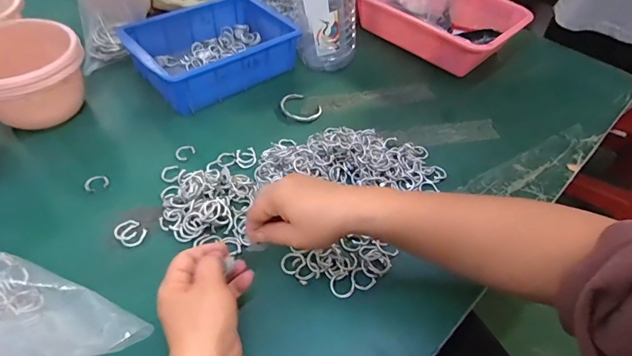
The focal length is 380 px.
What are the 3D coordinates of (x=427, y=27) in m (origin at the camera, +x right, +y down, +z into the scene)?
(0.185, -0.249, 0.614)

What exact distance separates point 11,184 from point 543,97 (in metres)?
0.817

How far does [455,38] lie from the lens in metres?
0.595

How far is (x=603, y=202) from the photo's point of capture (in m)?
1.277

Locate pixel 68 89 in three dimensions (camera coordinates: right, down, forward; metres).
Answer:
(-0.339, -0.121, 0.525)

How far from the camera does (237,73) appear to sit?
0.574 m

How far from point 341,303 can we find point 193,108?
35.3cm

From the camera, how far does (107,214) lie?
441 millimetres

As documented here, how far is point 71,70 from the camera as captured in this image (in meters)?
0.511

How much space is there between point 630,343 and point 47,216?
546 mm

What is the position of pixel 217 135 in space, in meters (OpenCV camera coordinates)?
(-0.143, -0.062, 0.547)

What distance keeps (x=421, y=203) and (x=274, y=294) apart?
0.574ft

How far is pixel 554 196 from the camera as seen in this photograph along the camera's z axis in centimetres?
49.4

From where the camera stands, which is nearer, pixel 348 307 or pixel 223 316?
pixel 223 316

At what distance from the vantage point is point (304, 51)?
2.188 feet

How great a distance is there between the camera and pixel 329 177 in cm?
47.8

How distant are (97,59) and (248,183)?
14.93 inches

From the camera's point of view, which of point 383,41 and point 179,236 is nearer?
point 179,236

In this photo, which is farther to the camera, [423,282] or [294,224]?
[423,282]

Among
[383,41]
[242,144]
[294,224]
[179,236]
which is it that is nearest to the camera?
[294,224]

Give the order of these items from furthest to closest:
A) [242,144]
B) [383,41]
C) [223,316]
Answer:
1. [383,41]
2. [242,144]
3. [223,316]

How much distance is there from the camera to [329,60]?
664mm

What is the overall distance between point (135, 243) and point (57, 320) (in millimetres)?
132
